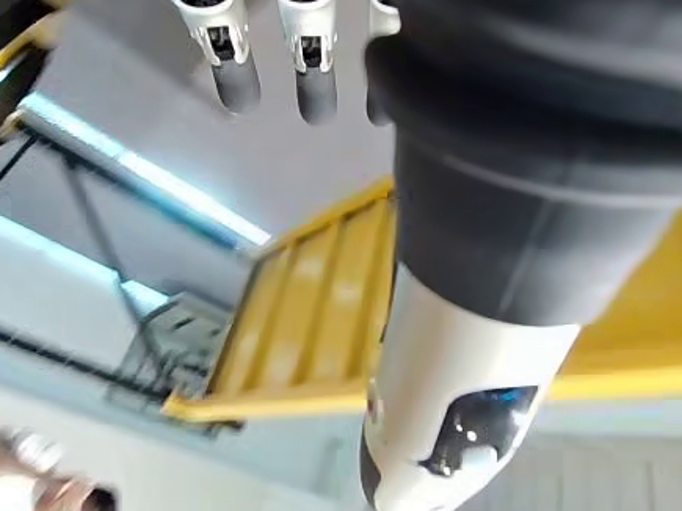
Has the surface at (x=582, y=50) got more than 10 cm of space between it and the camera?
no
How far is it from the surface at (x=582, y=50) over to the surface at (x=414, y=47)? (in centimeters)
around 4.1 cm
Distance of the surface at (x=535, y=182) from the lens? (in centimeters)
around 8.5 cm
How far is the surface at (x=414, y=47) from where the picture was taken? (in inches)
around 3.8 in
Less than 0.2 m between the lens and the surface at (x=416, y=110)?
yes
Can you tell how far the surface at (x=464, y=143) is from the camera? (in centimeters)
around 9.3 cm
